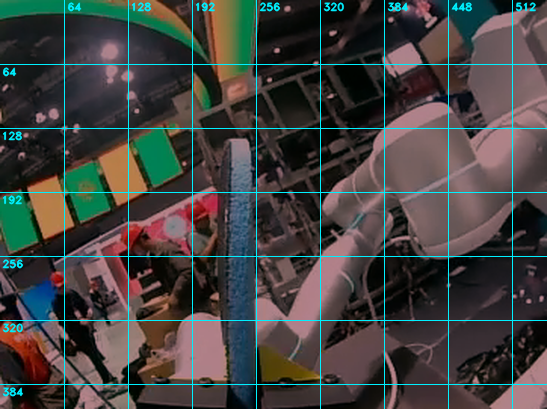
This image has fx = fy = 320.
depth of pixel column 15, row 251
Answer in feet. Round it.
About 19 ft

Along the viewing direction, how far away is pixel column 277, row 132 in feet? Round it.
About 8 ft

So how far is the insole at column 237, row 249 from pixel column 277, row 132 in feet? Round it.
About 8 ft

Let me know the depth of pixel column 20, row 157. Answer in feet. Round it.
About 18 ft

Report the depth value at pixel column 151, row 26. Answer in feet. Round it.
About 13 ft

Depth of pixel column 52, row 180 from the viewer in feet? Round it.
About 21 ft

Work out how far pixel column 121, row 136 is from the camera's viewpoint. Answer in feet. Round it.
About 23 ft

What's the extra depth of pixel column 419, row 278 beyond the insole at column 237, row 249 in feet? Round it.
About 8 ft

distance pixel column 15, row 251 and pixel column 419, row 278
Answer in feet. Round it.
About 27 ft

